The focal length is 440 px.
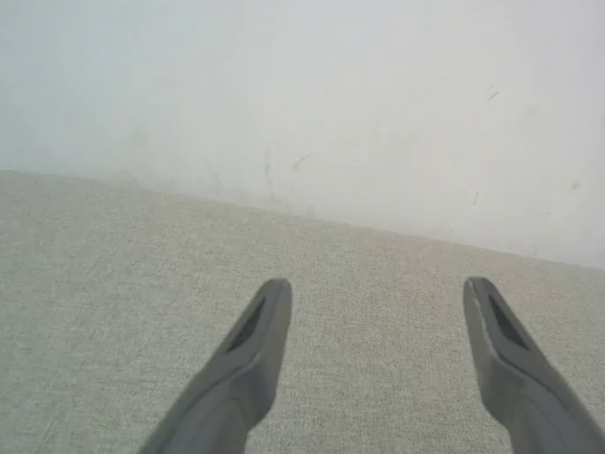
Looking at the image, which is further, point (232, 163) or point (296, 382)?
point (232, 163)

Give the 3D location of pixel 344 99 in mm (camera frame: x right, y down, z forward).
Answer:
(48, -144, 505)

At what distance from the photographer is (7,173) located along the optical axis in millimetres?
443

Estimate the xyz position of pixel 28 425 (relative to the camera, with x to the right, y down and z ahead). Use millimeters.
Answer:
(-122, 90, 215)

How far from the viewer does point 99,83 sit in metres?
0.531

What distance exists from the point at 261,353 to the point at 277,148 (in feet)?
1.553

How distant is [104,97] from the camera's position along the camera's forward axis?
539 mm

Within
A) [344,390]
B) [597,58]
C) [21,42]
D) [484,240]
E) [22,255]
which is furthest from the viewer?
[484,240]

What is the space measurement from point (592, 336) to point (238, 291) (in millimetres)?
272

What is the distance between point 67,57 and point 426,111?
0.388 m

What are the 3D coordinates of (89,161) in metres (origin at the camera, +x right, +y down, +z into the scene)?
(-0.249, -0.077, 0.584)

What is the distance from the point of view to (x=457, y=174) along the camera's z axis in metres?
0.533

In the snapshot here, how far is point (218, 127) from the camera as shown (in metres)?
0.542

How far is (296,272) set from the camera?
332 mm

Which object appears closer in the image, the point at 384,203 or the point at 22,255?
the point at 22,255

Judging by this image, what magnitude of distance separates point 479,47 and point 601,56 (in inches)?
5.59

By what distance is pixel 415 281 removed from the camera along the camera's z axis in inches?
13.44

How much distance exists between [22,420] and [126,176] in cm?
40.9

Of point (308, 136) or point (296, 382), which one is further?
point (308, 136)

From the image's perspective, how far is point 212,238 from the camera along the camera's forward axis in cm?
36.3

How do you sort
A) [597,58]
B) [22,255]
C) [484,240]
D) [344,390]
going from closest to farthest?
[344,390] → [22,255] → [597,58] → [484,240]

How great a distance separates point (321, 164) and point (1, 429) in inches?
16.04

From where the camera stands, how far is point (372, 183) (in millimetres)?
554
